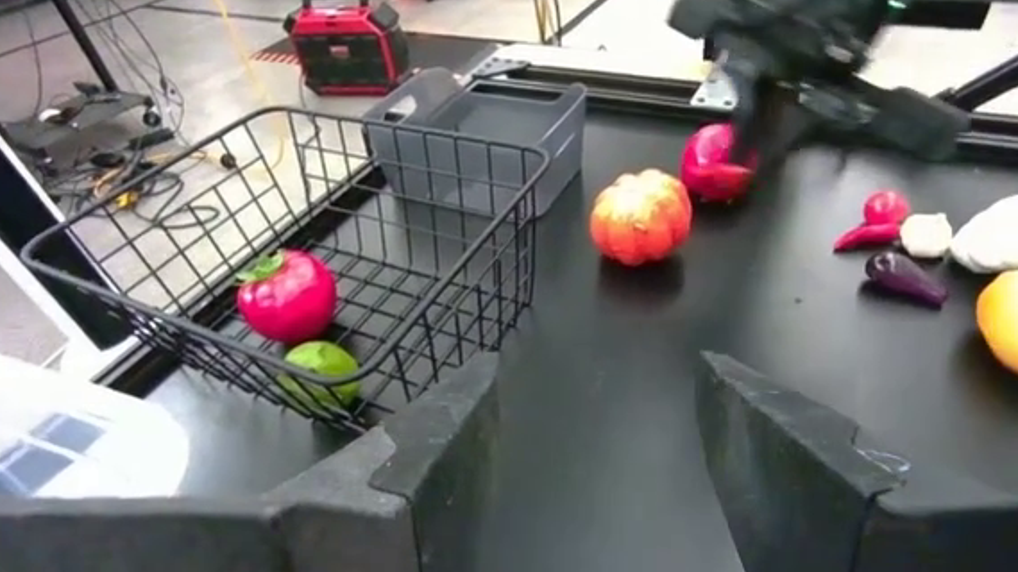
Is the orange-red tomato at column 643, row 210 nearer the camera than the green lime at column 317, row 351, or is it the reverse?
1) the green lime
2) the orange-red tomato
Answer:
1) the green lime
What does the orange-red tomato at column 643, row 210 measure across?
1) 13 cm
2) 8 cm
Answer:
2) 8 cm
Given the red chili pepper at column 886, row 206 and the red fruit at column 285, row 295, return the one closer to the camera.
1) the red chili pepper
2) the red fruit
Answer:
2) the red fruit
